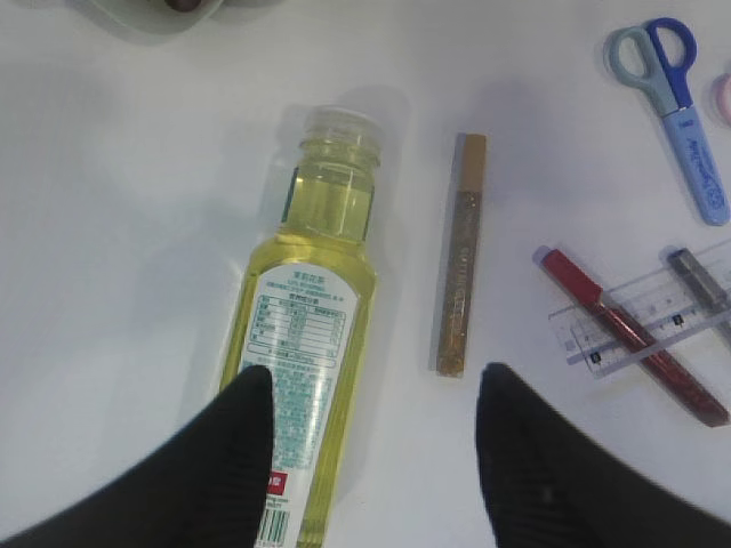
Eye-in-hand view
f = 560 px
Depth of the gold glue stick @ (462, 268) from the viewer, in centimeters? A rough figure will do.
It's 30 cm away.
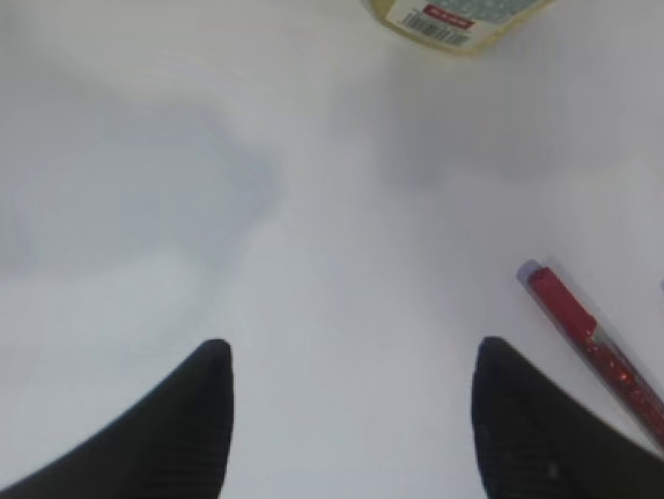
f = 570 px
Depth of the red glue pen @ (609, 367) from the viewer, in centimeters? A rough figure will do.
It's 25 cm away.
